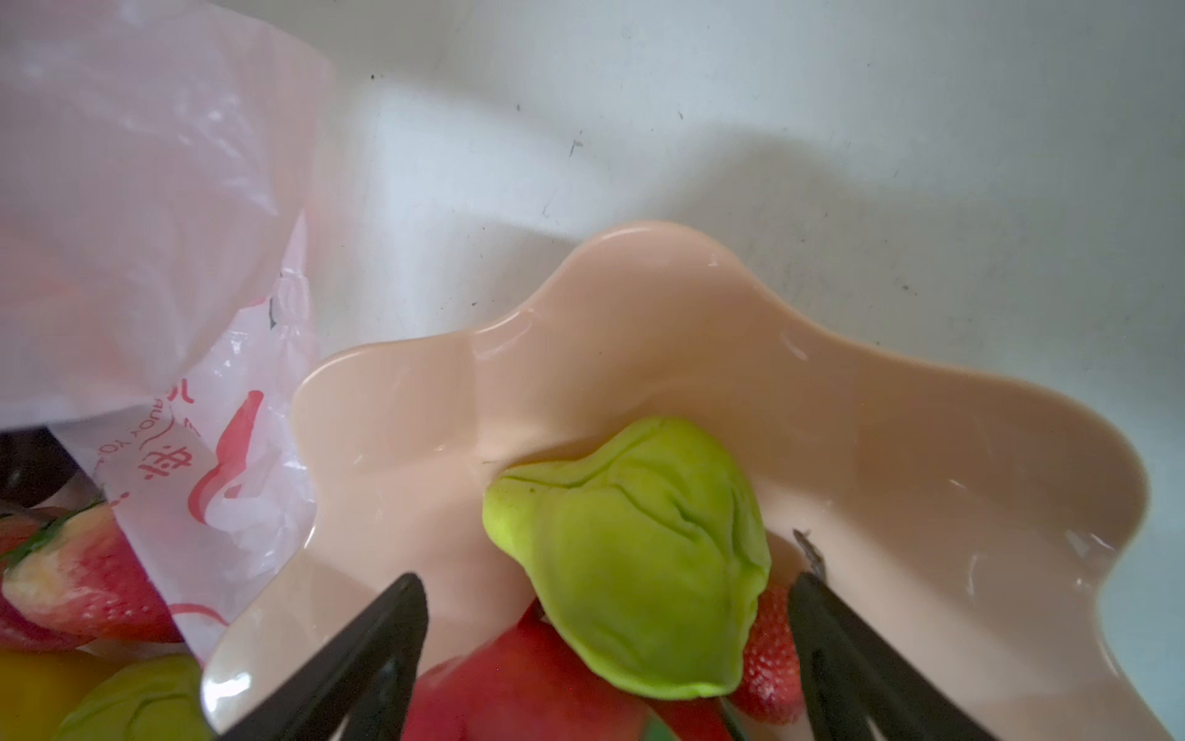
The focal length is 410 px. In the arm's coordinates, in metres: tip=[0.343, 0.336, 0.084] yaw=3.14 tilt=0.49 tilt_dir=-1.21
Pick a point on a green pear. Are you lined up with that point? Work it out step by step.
Green pear: at (631, 528)
Spot straight below the gripper: (600, 597)
Gap right in the picture ~ 0.006 m
Gap up in the picture ~ 0.013 m
Picture right, in the arm's axes = (cos(yaw), sin(yaw)) = (cos(3.14), sin(3.14)) = (-1.000, 0.002)
Picture up, in the arm's axes = (-sin(yaw), cos(yaw)) = (-0.002, -1.000)
Move = gap right * picture right + gap up * picture up = 0.006 * (-1.000, 0.002) + 0.013 * (-0.002, -1.000) = (-0.006, -0.013) m
Target = tip + move = (0.343, 0.336) + (-0.006, -0.013) = (0.337, 0.323) m
Length of the move = sqrt((-0.006)**2 + (-0.013)**2) = 0.014 m
Lined up (within 0.02 m)? 0.014 < 0.02, so yes
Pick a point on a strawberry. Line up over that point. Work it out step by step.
Strawberry: at (767, 696)
Spot straight below the gripper: (600, 597)
Gap right in the picture ~ 0.043 m
Gap up in the picture ~ -0.043 m
Picture right, in the arm's axes = (cos(yaw), sin(yaw)) = (cos(3.14), sin(3.14)) = (-1.000, 0.002)
Picture up, in the arm's axes = (-sin(yaw), cos(yaw)) = (-0.002, -1.000)
Move = gap right * picture right + gap up * picture up = 0.043 * (-1.000, 0.002) + (-0.043) * (-0.002, -1.000) = (-0.043, 0.043) m
Target = tip + move = (0.343, 0.336) + (-0.043, 0.043) = (0.300, 0.379) m
Length of the move = sqrt((-0.043)**2 + 0.043**2) = 0.061 m
Lined up before moving (within 0.02 m)? 0.061 >= 0.02, so no
